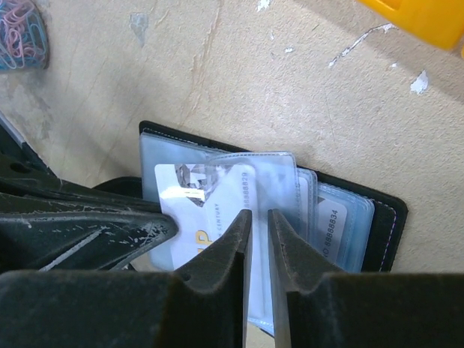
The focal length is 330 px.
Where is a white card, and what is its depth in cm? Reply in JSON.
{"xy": [331, 210], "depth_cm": 13.6}
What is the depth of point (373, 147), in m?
0.126
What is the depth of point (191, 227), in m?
0.174
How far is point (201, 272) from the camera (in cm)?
7.8
